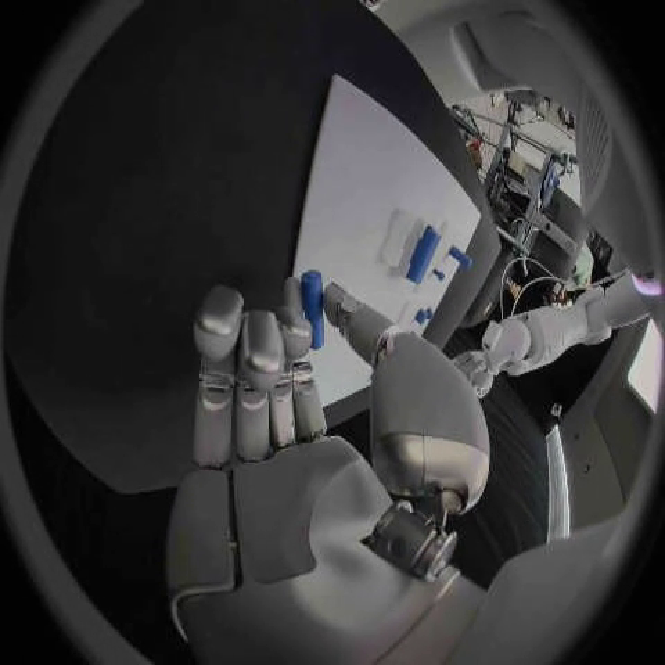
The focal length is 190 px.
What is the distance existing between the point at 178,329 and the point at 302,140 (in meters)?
0.162

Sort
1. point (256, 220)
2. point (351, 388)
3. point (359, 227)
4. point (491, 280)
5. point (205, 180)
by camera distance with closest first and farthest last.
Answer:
point (205, 180)
point (256, 220)
point (359, 227)
point (351, 388)
point (491, 280)

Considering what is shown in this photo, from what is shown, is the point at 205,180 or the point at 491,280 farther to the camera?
the point at 491,280

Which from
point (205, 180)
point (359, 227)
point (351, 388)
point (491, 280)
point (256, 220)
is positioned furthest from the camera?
point (491, 280)

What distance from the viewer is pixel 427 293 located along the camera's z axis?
32.0 cm

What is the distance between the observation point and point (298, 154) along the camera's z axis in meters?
0.112

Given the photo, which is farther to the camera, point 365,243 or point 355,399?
point 355,399

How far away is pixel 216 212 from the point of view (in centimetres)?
10.8

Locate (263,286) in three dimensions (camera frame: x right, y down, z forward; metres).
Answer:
(-0.058, -0.033, 0.162)

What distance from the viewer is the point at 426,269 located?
216mm

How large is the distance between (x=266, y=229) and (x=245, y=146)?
54mm

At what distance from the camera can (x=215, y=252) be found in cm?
12.3

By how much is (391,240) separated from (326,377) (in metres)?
0.190

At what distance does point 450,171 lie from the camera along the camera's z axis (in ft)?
0.598

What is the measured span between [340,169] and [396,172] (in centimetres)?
6.7

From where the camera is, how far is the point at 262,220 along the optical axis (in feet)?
0.425

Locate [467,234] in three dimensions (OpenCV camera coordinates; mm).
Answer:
(274, -153, 286)

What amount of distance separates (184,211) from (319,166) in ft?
0.334

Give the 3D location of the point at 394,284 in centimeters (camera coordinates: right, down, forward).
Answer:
(9.3, -5.3, 24.8)

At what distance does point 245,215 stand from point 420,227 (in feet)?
0.685

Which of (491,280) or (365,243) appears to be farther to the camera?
(491,280)

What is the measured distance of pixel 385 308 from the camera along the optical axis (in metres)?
0.270

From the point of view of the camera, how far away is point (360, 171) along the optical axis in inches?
5.44
